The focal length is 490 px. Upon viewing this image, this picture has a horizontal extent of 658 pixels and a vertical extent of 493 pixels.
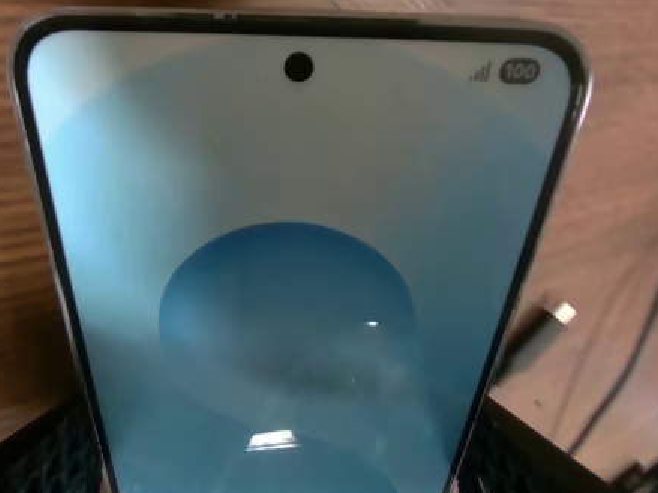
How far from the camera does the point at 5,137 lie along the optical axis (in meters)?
0.062

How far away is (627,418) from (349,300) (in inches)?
15.26

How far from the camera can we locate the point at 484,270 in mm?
72

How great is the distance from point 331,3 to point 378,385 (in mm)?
64

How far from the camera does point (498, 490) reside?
0.079 metres

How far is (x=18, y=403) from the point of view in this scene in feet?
0.273

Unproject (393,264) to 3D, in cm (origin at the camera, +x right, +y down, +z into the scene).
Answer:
(0.9, 0.3, 6.9)

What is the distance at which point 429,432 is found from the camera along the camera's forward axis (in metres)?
0.087

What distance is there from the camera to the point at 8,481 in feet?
0.196

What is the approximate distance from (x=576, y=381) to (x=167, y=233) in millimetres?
256

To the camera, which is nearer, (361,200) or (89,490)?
(361,200)

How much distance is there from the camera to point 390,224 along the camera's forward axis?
0.216ft

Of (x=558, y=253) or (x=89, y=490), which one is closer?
(x=89, y=490)

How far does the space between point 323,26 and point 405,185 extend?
0.071 ft

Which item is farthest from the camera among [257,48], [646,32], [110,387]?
[646,32]

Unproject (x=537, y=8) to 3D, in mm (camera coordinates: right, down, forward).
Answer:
(45, -52, 110)

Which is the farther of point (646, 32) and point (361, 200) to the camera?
point (646, 32)

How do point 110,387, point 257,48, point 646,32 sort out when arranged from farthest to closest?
point 646,32
point 110,387
point 257,48

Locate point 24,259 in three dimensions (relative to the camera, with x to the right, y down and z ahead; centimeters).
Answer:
(-4.8, 0.2, 7.2)

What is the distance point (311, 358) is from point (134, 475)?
42 millimetres

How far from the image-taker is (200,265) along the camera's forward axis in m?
0.066

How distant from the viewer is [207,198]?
61 millimetres

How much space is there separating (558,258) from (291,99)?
0.148m
